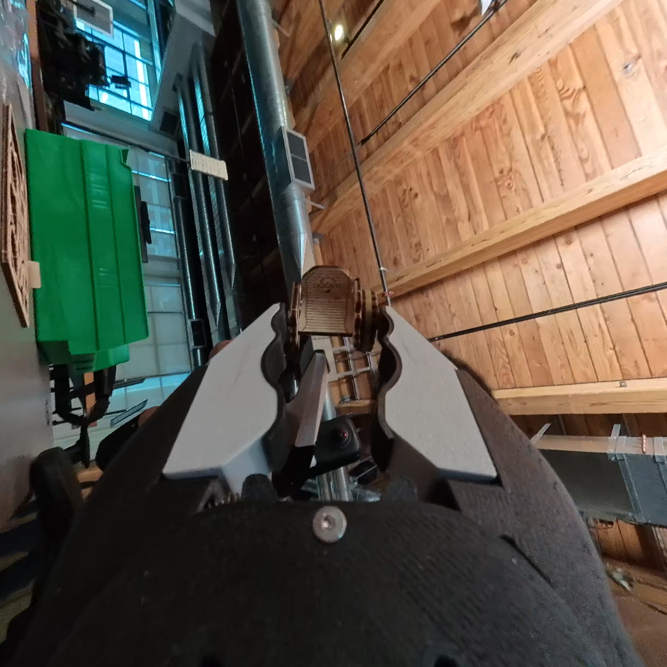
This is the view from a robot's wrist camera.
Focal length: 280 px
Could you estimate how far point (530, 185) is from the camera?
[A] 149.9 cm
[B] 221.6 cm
B
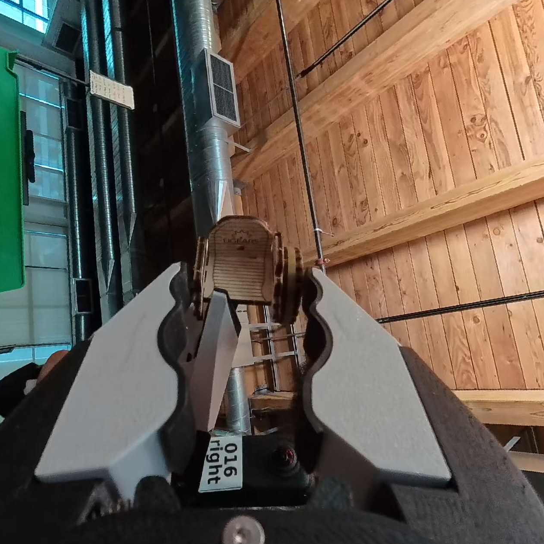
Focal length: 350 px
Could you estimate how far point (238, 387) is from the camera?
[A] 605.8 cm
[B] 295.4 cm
B
